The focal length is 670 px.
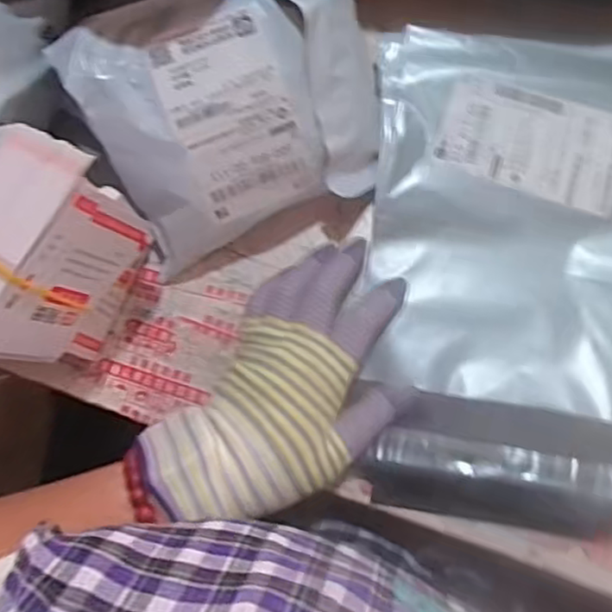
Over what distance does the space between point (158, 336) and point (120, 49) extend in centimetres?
19.1

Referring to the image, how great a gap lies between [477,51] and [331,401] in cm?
27.0

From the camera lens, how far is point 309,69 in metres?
0.396

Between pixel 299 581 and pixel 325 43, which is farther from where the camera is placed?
pixel 325 43

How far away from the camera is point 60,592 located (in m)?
0.280

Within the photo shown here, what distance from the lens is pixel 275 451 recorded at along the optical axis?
40.6 cm

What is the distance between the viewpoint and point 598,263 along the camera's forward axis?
44.5cm

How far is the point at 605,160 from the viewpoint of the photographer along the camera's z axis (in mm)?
449

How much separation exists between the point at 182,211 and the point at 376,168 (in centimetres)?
13.5

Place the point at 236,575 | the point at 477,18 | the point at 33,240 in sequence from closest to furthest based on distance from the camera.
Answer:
the point at 236,575, the point at 33,240, the point at 477,18

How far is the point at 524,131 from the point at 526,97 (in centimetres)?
2.7

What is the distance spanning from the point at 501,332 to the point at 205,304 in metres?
0.200

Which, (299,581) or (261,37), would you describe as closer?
(299,581)

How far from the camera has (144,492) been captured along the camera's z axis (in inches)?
15.47

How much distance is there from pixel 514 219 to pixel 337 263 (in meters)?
0.129

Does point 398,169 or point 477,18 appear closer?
point 398,169

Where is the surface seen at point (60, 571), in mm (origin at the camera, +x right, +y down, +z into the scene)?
(-90, 94, 288)

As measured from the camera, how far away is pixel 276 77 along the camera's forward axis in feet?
1.316

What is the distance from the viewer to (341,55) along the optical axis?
40.6cm

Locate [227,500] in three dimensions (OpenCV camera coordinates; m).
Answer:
(-0.040, 0.098, 0.396)

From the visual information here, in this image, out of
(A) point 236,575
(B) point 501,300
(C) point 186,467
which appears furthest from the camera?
(B) point 501,300

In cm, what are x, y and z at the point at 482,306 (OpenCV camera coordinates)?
(11.9, -0.2, 45.1)

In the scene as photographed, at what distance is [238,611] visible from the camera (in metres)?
0.282
